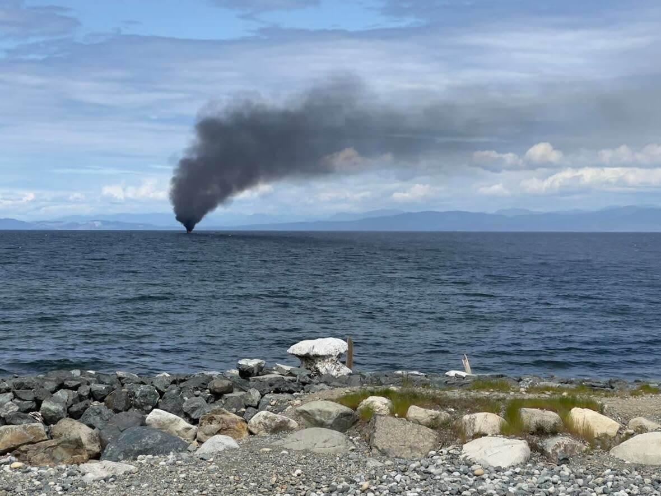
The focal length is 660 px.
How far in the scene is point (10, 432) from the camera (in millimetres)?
12555

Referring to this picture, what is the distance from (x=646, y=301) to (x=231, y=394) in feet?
155

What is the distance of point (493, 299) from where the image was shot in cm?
5344

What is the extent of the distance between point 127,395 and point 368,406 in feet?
20.4

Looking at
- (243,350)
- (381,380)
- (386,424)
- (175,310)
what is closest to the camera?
(386,424)

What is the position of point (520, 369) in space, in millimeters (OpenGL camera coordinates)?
(8657, -5534, -30125)

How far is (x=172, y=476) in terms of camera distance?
10523 millimetres

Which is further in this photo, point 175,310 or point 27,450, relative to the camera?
point 175,310

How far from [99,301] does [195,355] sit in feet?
71.6

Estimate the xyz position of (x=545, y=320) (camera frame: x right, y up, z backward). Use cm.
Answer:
(1404, -475, -4312)

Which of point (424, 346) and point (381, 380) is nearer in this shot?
point (381, 380)

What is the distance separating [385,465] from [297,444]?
183 cm

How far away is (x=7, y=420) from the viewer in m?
14.9

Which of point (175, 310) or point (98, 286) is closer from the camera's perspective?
point (175, 310)

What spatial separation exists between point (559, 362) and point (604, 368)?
6.62 ft

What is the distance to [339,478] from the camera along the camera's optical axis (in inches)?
407

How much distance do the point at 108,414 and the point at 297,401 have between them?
14.2ft

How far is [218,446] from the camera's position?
39.4 ft

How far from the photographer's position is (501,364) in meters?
31.1

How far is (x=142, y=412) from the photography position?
52.5 ft

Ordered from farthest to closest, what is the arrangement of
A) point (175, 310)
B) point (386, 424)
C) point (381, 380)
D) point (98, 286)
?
point (98, 286) → point (175, 310) → point (381, 380) → point (386, 424)

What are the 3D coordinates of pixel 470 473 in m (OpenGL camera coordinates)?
(2.21, -3.57, -10.48)

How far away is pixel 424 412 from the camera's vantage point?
13.1 m
